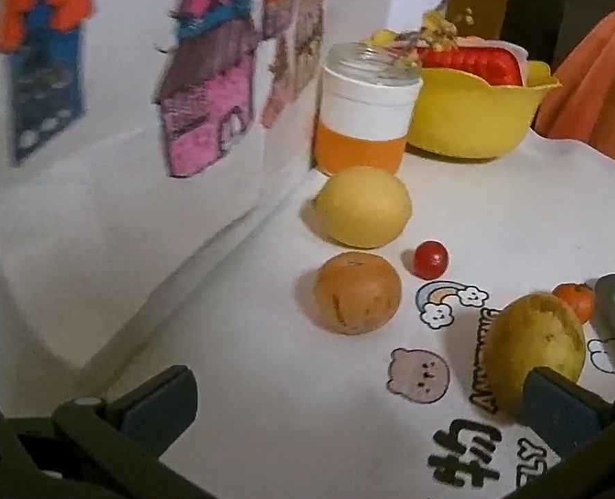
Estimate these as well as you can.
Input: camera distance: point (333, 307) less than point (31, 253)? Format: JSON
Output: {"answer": false}
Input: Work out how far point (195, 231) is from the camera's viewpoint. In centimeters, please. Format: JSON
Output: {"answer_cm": 26}
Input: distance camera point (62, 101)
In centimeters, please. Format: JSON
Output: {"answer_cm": 16}
